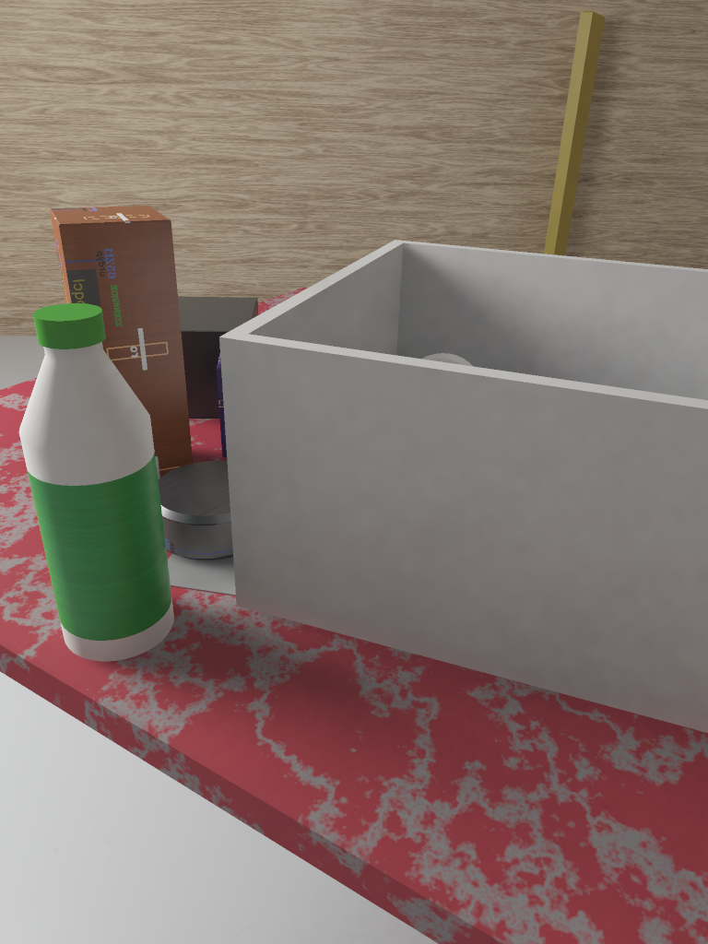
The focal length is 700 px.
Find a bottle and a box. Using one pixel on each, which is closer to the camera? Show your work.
Bottle: at (96, 491), depth ≈ 33.7 cm
Box: at (135, 309), depth ≈ 48.1 cm
Compare the depths: 33.7 < 48.1
Answer: bottle
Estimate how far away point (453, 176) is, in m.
2.947
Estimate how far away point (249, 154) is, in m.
2.829
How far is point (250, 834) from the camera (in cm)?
104.8
